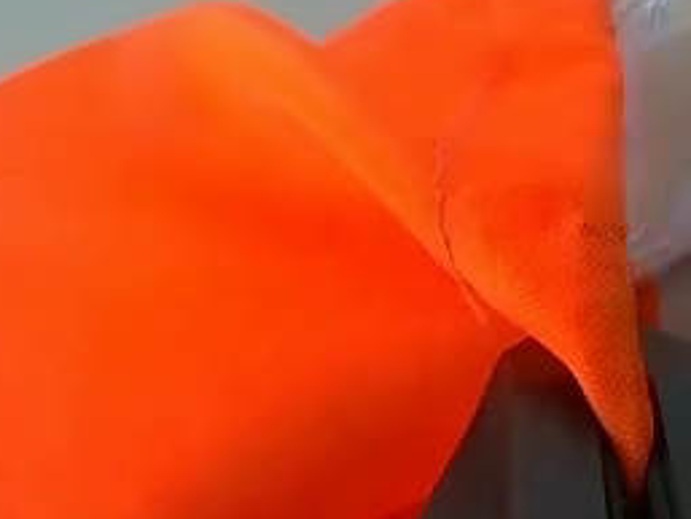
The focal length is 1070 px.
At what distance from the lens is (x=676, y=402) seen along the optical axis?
0.240ft

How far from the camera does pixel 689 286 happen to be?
15.3 centimetres

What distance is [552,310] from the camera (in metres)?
0.077

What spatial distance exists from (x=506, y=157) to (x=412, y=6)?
63 millimetres

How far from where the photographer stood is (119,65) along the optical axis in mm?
155

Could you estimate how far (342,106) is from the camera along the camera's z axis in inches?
4.72

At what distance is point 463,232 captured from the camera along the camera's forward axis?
8.5cm

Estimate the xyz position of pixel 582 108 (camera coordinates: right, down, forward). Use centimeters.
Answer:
(2.1, -1.4, 9.4)

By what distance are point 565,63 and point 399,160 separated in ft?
0.064

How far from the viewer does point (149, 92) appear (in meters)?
0.148

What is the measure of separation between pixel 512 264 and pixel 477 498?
1.9 cm

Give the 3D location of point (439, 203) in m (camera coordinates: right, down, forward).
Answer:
(0.008, -0.005, 0.093)

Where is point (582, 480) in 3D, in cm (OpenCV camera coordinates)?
(1.6, 1.5, 7.0)

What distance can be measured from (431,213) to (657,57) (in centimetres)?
5.1

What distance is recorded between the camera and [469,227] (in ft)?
0.276

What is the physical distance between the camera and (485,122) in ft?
0.322
